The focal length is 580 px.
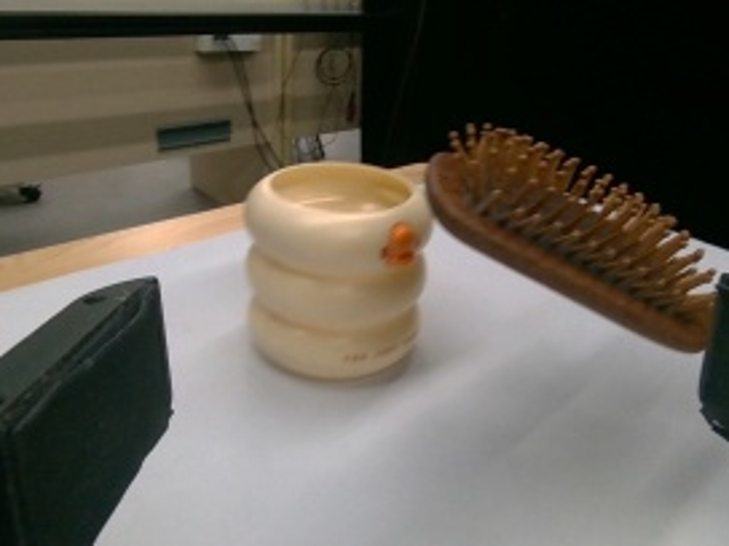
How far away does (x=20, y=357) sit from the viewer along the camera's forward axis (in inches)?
2.73

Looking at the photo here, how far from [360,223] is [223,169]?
1.802 meters

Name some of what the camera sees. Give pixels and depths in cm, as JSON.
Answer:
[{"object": "cup", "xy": [336, 271], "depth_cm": 28.7}, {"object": "hairbrush", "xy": [572, 234], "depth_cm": 21.5}]

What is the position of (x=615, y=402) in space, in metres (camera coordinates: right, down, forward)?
(0.141, 0.073, 0.325)

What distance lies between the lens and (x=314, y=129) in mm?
1800

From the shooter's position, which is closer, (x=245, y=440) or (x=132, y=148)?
(x=245, y=440)

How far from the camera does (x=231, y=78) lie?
61.12 inches

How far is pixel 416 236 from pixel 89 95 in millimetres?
1308

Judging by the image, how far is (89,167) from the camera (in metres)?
1.432

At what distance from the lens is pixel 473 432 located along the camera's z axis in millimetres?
296

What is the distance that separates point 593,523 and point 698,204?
1205mm

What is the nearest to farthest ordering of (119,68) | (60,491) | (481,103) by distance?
(60,491) < (119,68) < (481,103)

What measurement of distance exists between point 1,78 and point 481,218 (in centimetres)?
134.8

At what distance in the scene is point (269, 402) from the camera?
30.7 cm

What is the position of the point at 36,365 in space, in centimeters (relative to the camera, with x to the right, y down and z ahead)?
(-3.8, 1.1, 6.8)

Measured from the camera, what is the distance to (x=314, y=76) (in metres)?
1.712

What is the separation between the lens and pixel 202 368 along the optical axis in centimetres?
32.8

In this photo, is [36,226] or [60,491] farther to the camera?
[36,226]
